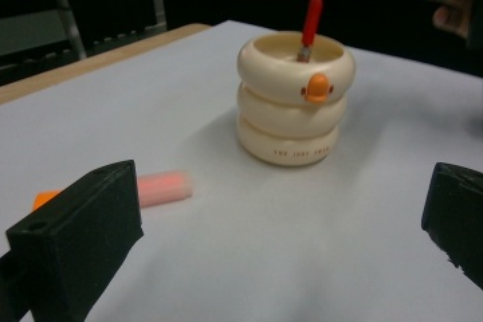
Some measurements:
<question>narrower than 59 mm, the cream ringed pen holder? True or false?</question>
<answer>False.</answer>
<question>Which one is deeper in the image, the cream ringed pen holder or the red pen near column 309, row 40? Reply in plain English.</question>
<answer>The red pen, it's more distant.</answer>
<question>What distance is there between the highlighter near column 164, row 187 and the red pen near column 309, row 40? A rough figure will do. Reply in plain English.</question>
<answer>It's about 179 mm.</answer>
